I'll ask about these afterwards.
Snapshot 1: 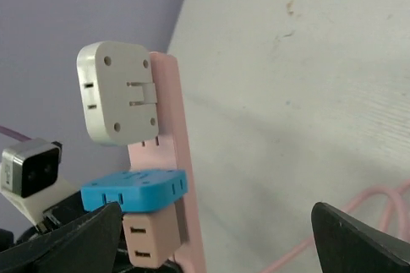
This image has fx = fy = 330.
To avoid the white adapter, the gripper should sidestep right.
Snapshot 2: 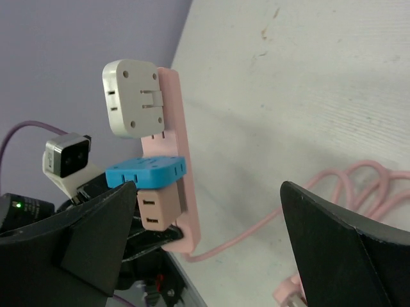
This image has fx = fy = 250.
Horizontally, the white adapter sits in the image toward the left.
